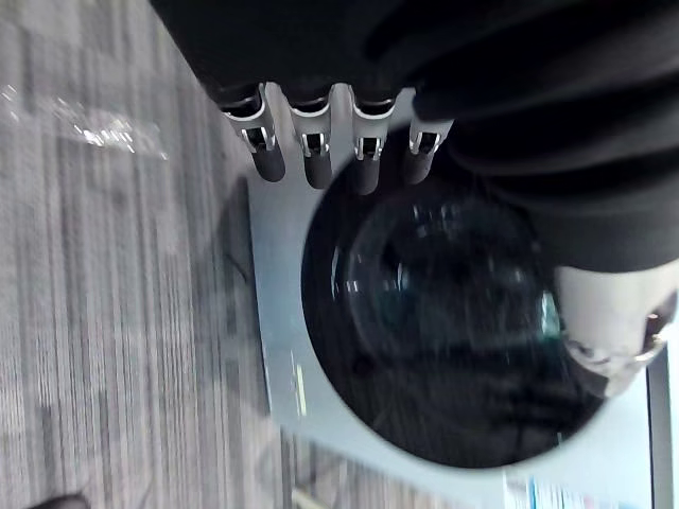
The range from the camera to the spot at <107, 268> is 21in.
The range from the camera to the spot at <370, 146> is 7in.
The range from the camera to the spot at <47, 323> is 19in.
